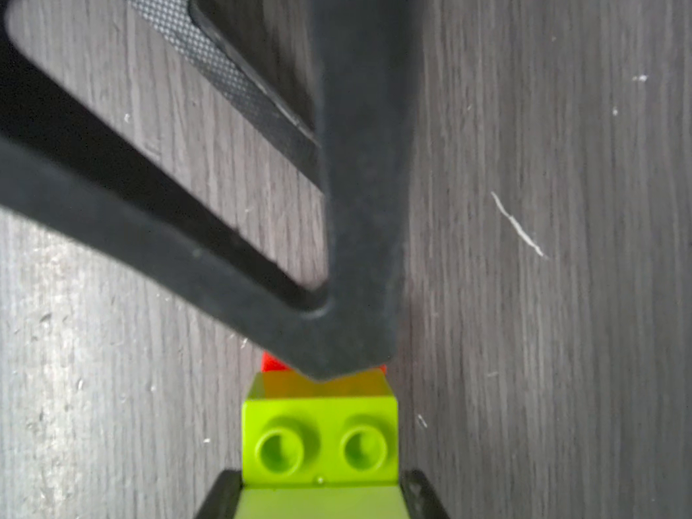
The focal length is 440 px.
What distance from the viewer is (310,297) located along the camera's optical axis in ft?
0.230

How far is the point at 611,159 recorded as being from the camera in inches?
5.27

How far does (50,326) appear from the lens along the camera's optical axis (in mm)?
127

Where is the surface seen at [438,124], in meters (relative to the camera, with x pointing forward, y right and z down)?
(0.130, 0.027, -0.037)

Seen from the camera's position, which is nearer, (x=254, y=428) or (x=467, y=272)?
(x=254, y=428)

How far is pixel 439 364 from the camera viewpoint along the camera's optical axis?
13.3 cm

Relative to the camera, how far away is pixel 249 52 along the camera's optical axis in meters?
0.125

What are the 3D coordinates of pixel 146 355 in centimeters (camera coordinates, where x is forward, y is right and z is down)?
(12.9, -5.8, 2.6)

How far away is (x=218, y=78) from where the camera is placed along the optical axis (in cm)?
11.6

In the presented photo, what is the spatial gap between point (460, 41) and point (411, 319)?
0.078 m

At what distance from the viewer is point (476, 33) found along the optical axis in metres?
0.130

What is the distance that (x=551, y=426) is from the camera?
136mm

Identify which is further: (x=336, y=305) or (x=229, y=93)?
(x=229, y=93)

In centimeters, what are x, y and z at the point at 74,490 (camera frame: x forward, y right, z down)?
(12.9, -7.9, 6.2)

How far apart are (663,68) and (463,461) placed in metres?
0.126

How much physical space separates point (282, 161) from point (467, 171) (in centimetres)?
5.5

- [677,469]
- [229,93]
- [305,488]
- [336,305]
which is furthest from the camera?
[677,469]

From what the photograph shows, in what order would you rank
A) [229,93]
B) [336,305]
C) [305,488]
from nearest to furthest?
1. [336,305]
2. [305,488]
3. [229,93]

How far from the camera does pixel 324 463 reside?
0.088 meters

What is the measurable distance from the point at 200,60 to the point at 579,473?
0.155 metres

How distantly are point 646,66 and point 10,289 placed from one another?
0.649ft

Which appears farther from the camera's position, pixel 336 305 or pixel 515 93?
pixel 515 93

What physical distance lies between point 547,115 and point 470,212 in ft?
0.117
